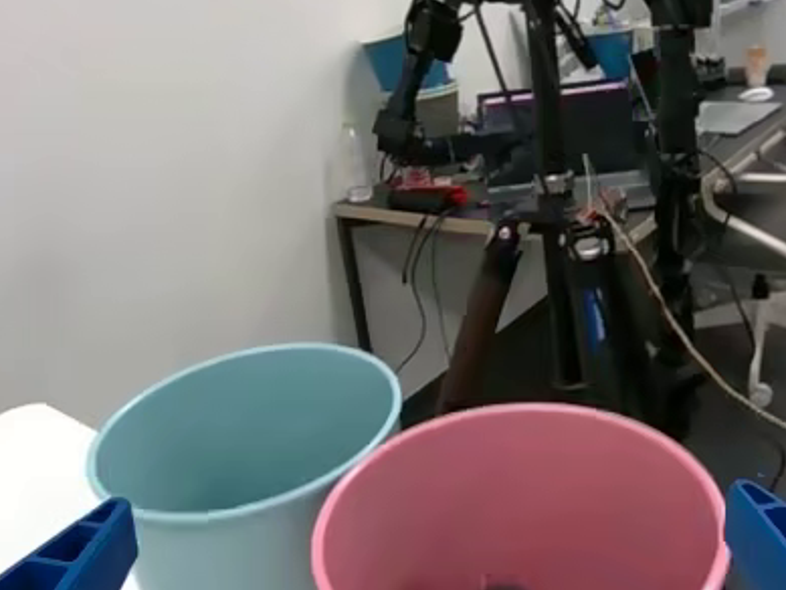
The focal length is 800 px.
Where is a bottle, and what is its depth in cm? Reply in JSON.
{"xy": [354, 182], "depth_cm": 205.8}
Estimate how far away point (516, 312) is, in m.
2.847
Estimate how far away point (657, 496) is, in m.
0.353
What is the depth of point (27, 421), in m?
0.910
